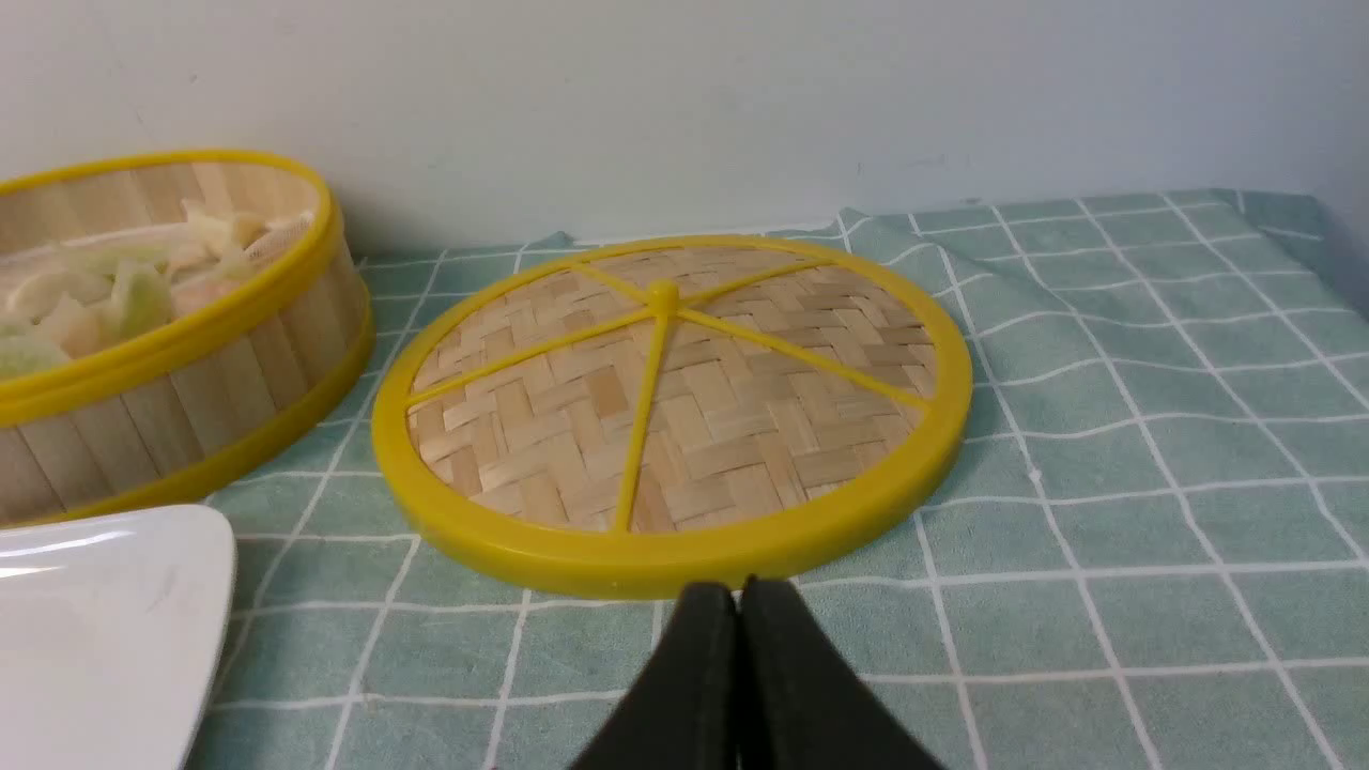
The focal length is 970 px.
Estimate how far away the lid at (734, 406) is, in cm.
39.4
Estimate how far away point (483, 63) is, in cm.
52.4
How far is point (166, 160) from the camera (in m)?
0.553
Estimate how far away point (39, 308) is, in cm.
45.4
